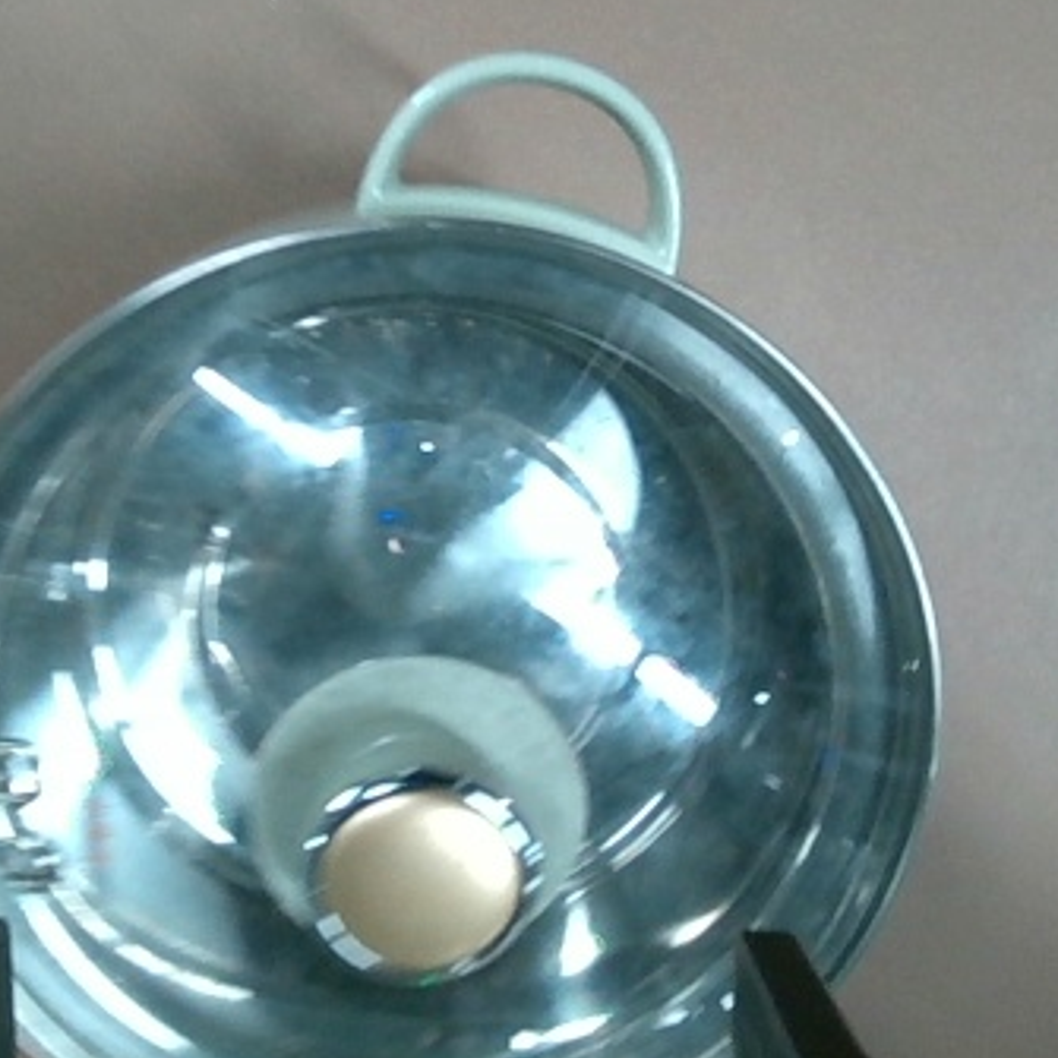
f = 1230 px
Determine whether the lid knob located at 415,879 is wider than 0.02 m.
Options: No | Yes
Yes
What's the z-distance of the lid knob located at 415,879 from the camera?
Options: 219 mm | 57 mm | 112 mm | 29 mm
219 mm
